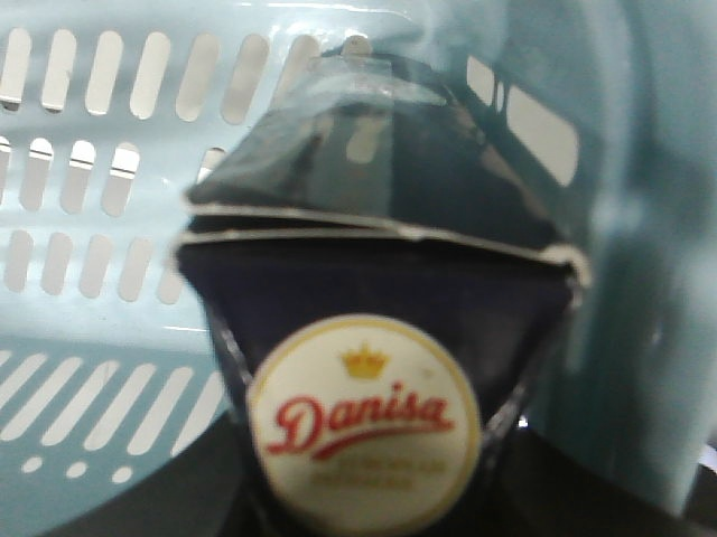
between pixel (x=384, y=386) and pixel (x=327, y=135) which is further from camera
pixel (x=327, y=135)
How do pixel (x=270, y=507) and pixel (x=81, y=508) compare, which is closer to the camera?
pixel (x=270, y=507)
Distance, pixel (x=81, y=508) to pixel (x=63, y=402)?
0.05 m
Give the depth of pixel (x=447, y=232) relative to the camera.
0.07 m
